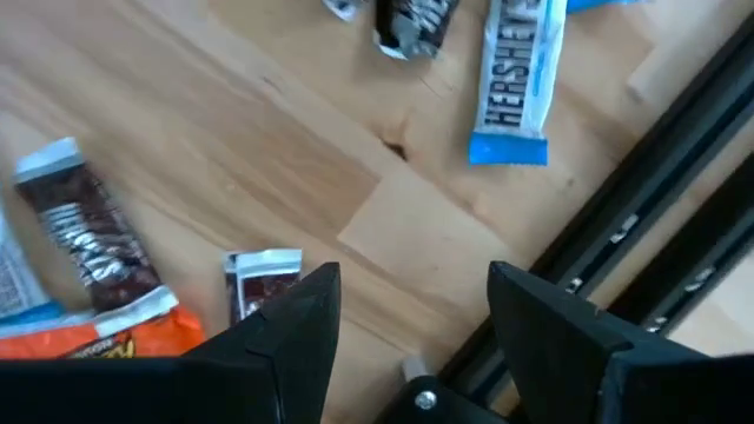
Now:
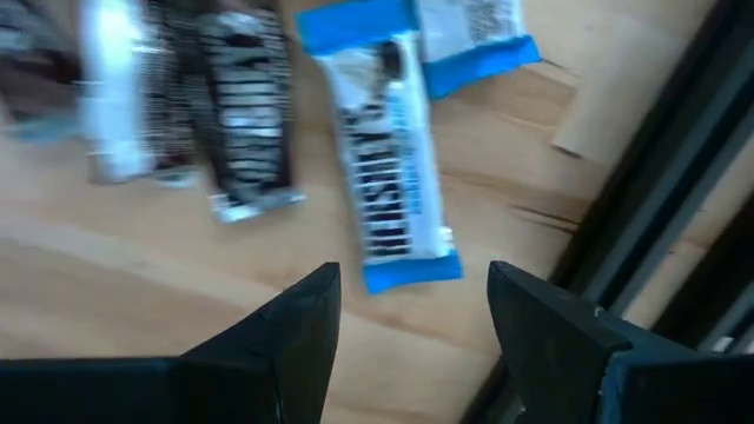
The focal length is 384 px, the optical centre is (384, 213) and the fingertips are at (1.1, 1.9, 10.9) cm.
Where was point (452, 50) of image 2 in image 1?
out of view
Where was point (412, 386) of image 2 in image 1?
[458, 275]
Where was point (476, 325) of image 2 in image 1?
[528, 226]
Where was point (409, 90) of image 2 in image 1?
out of view
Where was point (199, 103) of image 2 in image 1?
out of view
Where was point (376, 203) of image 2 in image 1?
[503, 77]
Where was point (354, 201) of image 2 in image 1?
[486, 71]
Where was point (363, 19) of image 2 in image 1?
out of view
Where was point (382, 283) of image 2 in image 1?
[481, 155]
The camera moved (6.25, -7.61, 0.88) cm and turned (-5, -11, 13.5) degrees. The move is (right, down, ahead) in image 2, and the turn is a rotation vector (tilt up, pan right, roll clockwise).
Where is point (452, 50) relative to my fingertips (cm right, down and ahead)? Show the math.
In image 1: out of view, so can't triangulate
Estimated depth ≈ 11.1 cm
Right of the camera = (x - centre x) × depth / focal length = (452 - 384) × 11.1 / 384 = 2.0 cm
Down from the camera = (y - centre y) × depth / focal length = (50 - 213) × 11.1 / 384 = -4.7 cm
From the fingertips = (right, down, depth) - fingertips = (2.0, -4.7, 11.1) - (1.1, 1.9, 10.9) = (0.9, -6.6, 0.2) cm
If I closed now, would that point be between the fingertips? no
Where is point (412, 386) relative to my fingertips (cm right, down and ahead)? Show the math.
In image 1: (458, 275)
Lens distortion: small
Corrected for the turn = (458, 275) rotated by (5, 11, -13.5) degrees = (546, 215)
Disparity in y = 215 - 386 = -171 px
Pixels from centre = 215 - 213 = 2 px
Depth = (focal length × move down - pixels from centre × move ahead) / disparity = (384 × (-7.61) - 2 × 0.88) / (-171) = (-2922.24 - 1.76) / (-171) = -2924 / (-171) = 17.1 cm
Right of the camera = (x - centre x) × depth / focal length = (412 - 384) × 17.1 / 384 = 1.2 cm
Down from the camera = (y - centre y) × depth / focal length = (386 - 213) × 17.1 / 384 = 7.7 cm
From the fingertips = (right, down, depth) - fingertips = (1.2, 7.7, 17.1) - (1.1, 1.9, 10.9) = (0.1, 5.8, 6.2) cm
If I closed now, would that point be between the fingertips? no
